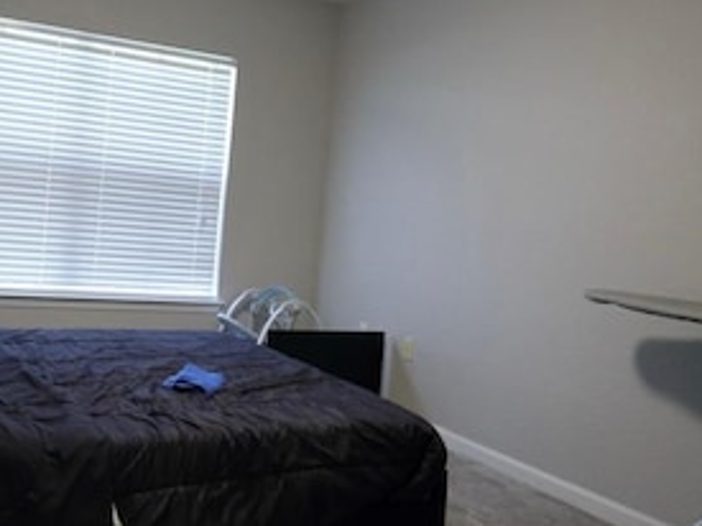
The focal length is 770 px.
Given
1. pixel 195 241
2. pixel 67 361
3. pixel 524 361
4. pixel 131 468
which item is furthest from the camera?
pixel 195 241

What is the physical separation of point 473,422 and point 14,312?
98.4 inches

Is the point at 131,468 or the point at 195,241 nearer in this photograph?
the point at 131,468

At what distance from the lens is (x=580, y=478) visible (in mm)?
3551

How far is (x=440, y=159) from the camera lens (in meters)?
4.26

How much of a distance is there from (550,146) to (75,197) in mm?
2510

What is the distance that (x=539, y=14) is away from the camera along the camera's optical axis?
377cm

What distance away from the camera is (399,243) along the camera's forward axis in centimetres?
449

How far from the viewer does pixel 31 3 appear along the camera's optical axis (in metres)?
3.86

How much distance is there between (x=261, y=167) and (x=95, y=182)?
108cm

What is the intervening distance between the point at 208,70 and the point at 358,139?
3.35 ft

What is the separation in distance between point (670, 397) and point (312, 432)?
4.95 feet

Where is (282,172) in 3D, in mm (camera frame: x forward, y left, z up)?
(4909, 459, 583)

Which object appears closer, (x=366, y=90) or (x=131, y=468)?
(x=131, y=468)

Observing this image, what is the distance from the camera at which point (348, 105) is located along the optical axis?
16.1 feet

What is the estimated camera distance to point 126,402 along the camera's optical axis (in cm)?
251

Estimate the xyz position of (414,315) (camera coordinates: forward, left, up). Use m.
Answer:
(4.36, -0.32, -0.28)

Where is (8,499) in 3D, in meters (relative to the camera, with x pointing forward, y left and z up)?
(1.91, 0.90, -0.62)

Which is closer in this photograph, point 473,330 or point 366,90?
point 473,330

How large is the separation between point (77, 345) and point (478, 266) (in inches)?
78.8

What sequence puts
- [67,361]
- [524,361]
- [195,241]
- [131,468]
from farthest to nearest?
[195,241] → [524,361] → [67,361] → [131,468]

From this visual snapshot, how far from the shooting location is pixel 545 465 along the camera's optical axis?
3.70 m

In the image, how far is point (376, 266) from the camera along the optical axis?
15.2 ft
